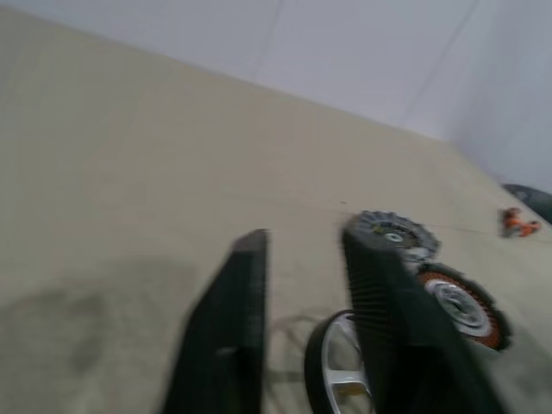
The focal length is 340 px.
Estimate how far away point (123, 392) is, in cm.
17.0
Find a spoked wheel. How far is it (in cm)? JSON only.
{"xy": [467, 302], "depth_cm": 32.2}
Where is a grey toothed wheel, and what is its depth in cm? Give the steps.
Pixel: (418, 246)
Edges: (361, 212), (434, 255)
Apparent size = √((434 - 361)² + (255 - 212)²) = 85 px
Actual size ≈ 9.1 cm
Depth = focal length × actual size / apparent size = 340 × 9.1 / 85 = 36.4 cm
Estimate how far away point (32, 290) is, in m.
0.19
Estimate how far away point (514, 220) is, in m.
0.61
